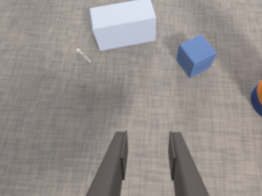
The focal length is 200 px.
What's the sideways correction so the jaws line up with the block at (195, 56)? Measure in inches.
right 1.9
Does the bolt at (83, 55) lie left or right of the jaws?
left
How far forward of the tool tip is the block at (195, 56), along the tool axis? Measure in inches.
4.1
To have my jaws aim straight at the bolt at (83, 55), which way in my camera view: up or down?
up
